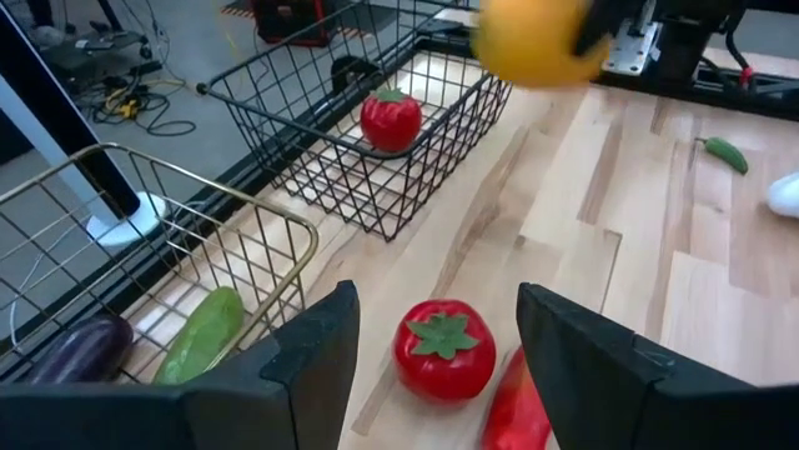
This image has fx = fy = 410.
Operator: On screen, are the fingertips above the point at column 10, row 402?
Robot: yes
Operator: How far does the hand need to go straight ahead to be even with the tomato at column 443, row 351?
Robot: 107 mm
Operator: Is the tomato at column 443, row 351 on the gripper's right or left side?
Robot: right
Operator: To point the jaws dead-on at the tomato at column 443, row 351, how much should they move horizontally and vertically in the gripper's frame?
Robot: right by 14 mm, then down by 97 mm
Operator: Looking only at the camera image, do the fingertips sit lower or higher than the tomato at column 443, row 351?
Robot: higher
